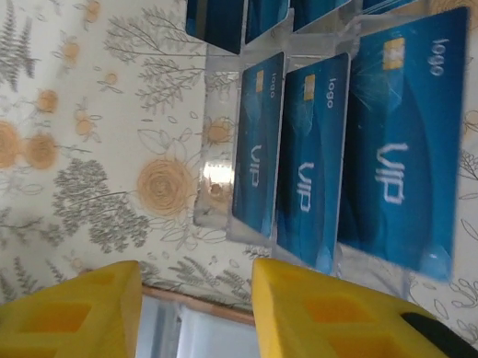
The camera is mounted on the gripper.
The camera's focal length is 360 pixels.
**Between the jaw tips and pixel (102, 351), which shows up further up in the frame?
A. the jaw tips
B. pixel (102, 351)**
A

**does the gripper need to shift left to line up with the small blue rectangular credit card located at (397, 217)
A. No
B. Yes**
A

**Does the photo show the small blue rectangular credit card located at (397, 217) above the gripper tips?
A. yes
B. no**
A

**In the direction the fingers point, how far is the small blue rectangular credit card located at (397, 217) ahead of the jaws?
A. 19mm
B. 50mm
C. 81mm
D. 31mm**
D

